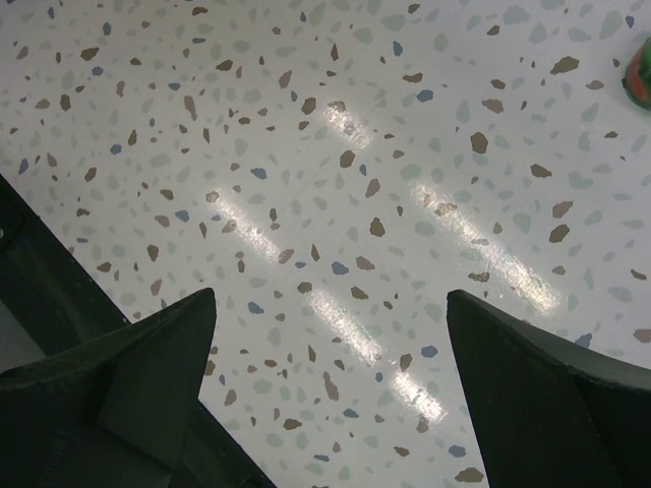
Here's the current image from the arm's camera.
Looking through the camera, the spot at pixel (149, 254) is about 46cm away.
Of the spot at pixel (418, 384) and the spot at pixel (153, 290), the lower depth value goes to the spot at pixel (418, 384).
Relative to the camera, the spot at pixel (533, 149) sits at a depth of 37cm.
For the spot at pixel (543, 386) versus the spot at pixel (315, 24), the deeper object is the spot at pixel (315, 24).
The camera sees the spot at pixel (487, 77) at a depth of 38cm.
